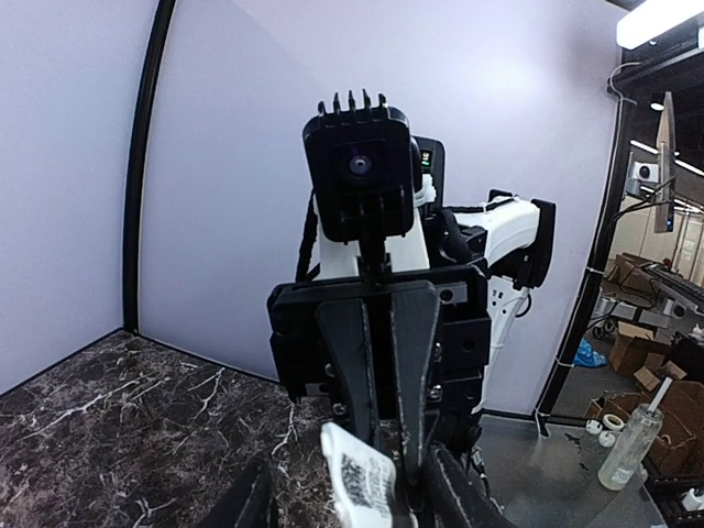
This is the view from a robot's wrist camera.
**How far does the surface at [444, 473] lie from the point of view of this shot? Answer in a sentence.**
The camera is separated from the surface at [444, 473] by 75 mm.

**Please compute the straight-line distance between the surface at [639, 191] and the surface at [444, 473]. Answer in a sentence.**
In the real scene, the surface at [639, 191] and the surface at [444, 473] are separated by 760 mm, point to point.

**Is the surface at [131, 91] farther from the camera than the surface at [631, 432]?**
Yes

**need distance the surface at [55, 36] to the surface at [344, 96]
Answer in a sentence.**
The distance separating the surface at [55, 36] and the surface at [344, 96] is roughly 572 mm.

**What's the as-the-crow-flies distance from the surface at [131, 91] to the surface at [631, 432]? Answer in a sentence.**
Taking depth into account, the surface at [131, 91] and the surface at [631, 432] are 1229 mm apart.

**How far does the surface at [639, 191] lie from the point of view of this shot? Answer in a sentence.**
The distance between the lens and the surface at [639, 191] is 564 mm.

